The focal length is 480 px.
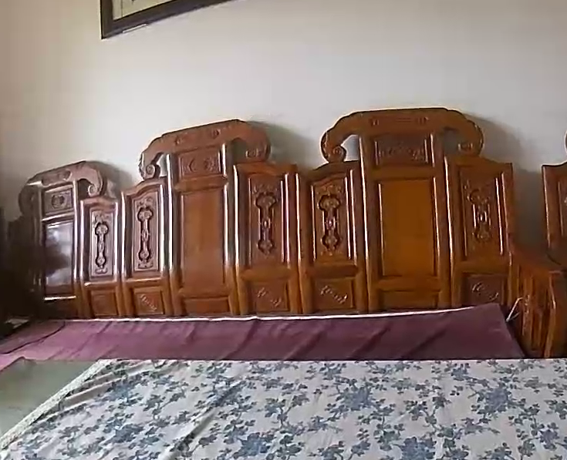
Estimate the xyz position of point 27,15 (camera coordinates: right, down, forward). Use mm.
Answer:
(-1231, -1112, 1901)

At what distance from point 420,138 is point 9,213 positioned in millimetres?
1860

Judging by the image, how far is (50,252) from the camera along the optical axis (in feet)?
6.298

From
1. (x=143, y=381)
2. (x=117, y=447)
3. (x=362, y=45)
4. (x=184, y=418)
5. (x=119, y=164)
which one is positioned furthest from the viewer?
(x=119, y=164)

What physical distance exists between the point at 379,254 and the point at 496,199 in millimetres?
415

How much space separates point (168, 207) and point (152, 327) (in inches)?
17.47

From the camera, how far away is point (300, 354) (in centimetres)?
117.8

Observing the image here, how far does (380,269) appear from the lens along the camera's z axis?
4.856 ft

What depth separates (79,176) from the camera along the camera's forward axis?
6.123 feet

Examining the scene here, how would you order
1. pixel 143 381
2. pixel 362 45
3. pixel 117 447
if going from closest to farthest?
1. pixel 117 447
2. pixel 143 381
3. pixel 362 45

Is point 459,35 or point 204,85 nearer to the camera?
point 459,35

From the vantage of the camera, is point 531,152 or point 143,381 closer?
point 143,381

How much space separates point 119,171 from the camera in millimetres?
1851

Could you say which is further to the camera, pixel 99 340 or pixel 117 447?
pixel 99 340

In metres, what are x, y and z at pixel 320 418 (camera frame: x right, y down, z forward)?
(0.054, 0.283, 0.676)

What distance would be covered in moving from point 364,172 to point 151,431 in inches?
42.58

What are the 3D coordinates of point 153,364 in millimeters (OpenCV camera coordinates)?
(-281, 275, 954)

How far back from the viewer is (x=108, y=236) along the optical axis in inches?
71.46

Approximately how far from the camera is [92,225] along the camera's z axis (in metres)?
1.846

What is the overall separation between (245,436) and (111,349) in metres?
0.895

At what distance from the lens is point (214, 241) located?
1.663m

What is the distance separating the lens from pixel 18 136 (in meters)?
1.987

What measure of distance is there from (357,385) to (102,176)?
1.464 meters
